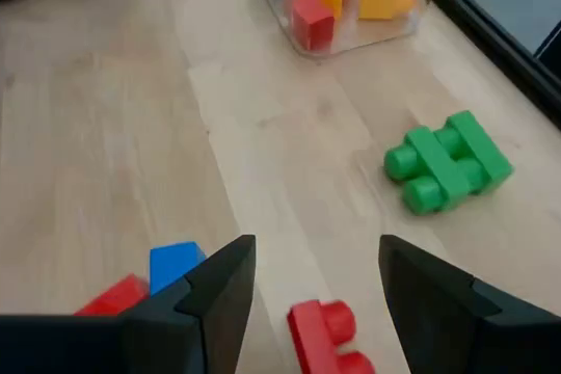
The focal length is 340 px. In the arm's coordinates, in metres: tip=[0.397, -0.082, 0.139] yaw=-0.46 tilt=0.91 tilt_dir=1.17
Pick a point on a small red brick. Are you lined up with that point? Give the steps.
Small red brick: pixel (325, 332)
Where the gripper would land if lowered vertically: (318, 315)
Offset right in the image ≈ 0.004 m
Offset up in the image ≈ -0.009 m
Image right, in the arm's axes = (cos(yaw), sin(yaw)) = (cos(-0.46), sin(-0.46)) = (0.896, -0.444)
Image up, in the arm's axes = (-sin(yaw), cos(yaw)) = (0.444, 0.896)
Move = offset right · image right + offset up · image up = 0.004 · (0.896, -0.444) + (-0.009) · (0.444, 0.896) = (0.000, -0.010) m
Target = tip + move = (0.397, -0.082) + (0.000, -0.010) = (0.397, -0.092) m
Length of the move = √(0.000² + (-0.010)²) = 0.010 m
Lined up (within 0.02 m)? 0.010 < 0.02, so yes
